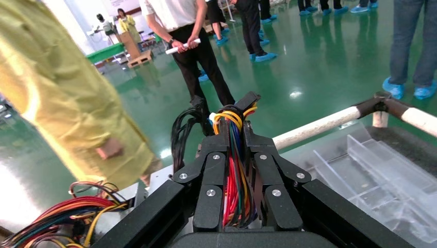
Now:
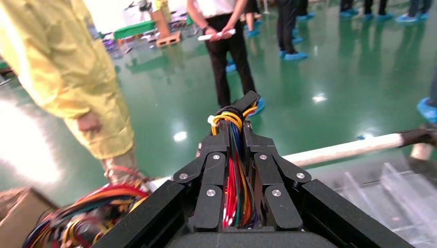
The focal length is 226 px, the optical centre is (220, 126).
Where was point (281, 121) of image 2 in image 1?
[261, 121]
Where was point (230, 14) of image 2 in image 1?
[193, 24]
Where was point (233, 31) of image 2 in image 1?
[198, 40]
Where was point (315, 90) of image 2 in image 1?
[290, 86]
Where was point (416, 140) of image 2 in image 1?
[372, 109]
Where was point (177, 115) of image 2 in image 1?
[158, 132]
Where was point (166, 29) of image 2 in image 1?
[136, 50]
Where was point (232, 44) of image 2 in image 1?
[200, 53]
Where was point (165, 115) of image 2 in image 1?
[146, 134]
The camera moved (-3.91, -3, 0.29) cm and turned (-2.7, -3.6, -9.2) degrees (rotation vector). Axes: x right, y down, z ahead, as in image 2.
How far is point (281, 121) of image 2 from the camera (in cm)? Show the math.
Same point in image 1: (261, 121)
Lens distortion: small
Without the rotation = (261, 121) rotated by (2.7, 3.6, 9.2) degrees = (277, 118)
Disparity in x = 277 − 281 = -4 px, too small to triangulate
Estimated depth ≈ 216.9 cm
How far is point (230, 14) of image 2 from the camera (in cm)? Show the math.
Same point in image 1: (193, 24)
Lens distortion: small
Without the rotation = (193, 24) rotated by (2.7, 3.6, 9.2) degrees = (225, 9)
Disparity in x = 225 − 230 = -5 px, too small to triangulate
Estimated depth ≈ 174.1 cm
